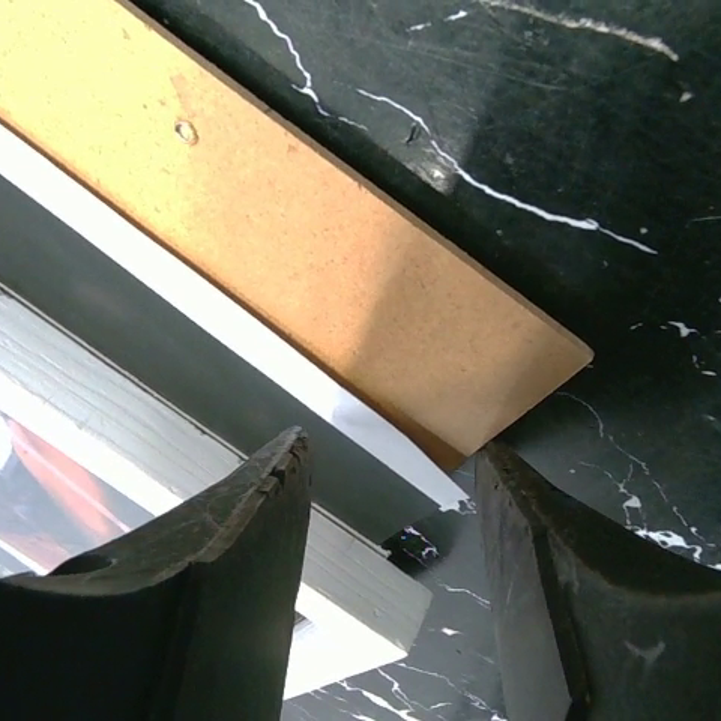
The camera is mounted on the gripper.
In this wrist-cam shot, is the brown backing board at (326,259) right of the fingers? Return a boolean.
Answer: False
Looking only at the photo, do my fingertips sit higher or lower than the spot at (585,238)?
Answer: The fingertips are lower in the photo.
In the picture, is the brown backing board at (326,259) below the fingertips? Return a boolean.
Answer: False.
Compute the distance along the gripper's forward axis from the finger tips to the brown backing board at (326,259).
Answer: About 0.5 inches, forward only.
